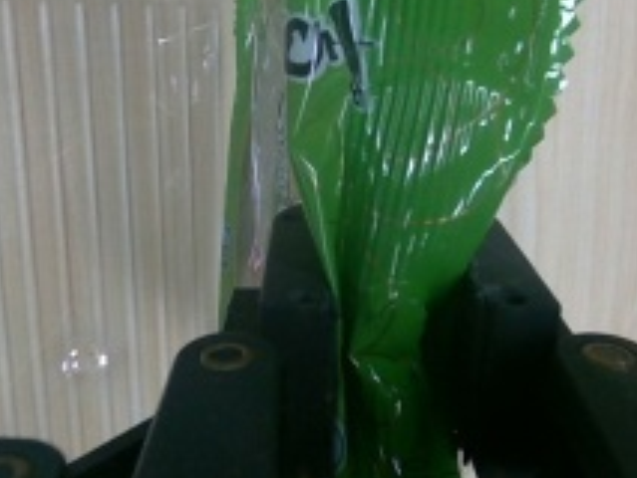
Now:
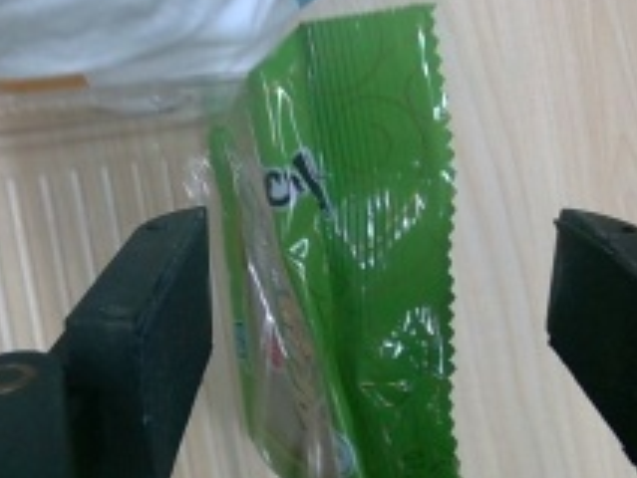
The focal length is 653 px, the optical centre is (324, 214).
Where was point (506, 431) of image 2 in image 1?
hidden
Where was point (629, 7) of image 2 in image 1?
out of view
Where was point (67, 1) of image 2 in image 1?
out of view
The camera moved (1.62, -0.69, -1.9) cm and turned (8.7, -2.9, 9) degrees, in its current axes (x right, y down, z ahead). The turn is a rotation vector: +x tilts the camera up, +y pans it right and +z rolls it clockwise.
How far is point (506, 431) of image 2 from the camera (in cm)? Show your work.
Match in image 1: hidden, so can't triangulate
Depth: about 27.6 cm
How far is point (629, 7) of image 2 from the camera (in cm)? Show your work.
Match in image 1: out of view, so can't triangulate
Depth: about 29.5 cm
